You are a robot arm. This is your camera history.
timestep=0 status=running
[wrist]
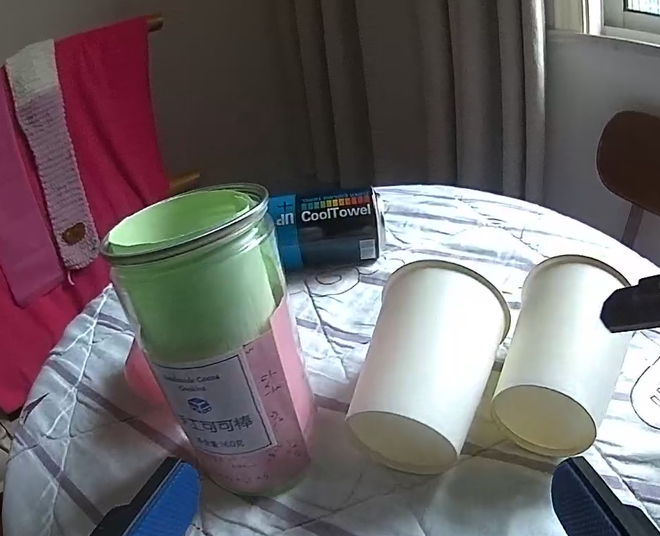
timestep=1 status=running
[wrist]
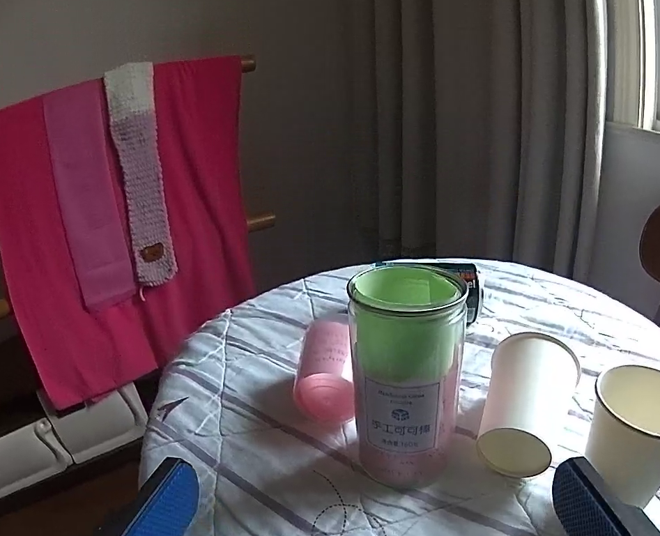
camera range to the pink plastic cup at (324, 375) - 296 millimeters
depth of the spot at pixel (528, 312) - 448 millimeters
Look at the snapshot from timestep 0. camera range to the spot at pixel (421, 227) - 407 millimeters
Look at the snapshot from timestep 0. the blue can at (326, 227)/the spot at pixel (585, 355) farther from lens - the blue can at (326, 227)
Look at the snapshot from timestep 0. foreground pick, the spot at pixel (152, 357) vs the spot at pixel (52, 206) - the spot at pixel (152, 357)
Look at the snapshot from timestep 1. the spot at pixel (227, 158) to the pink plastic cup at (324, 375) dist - 931 millimeters
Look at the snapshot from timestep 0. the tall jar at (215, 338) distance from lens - 145 millimeters
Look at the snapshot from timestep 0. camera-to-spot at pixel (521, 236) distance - 368 millimeters
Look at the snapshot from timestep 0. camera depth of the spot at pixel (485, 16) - 712 millimeters
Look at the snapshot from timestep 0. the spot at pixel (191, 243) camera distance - 130 millimeters
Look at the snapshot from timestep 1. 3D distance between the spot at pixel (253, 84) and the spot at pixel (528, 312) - 1229 millimeters
